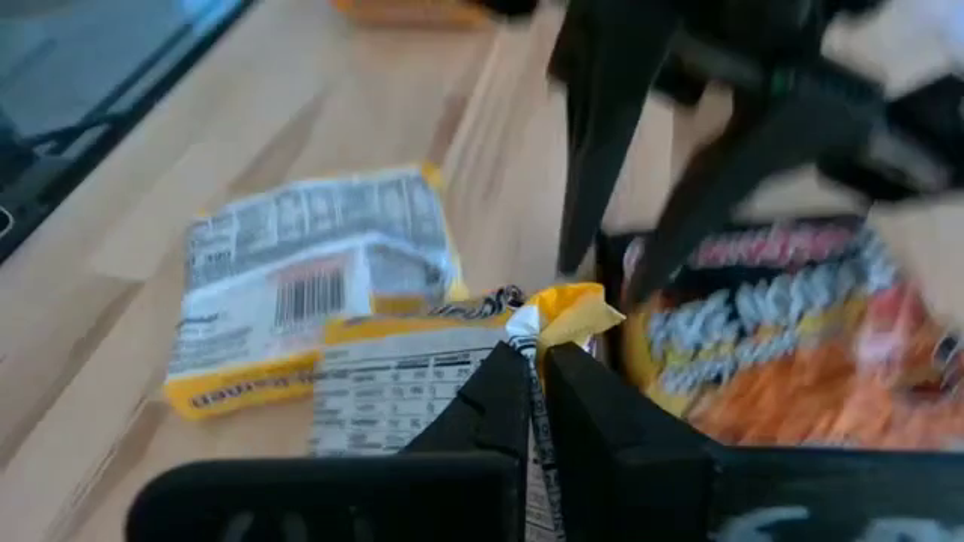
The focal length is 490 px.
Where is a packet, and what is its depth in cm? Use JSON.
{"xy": [323, 249], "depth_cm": 22.1}
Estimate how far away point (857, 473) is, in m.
0.035
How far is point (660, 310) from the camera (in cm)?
19.4
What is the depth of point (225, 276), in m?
0.218
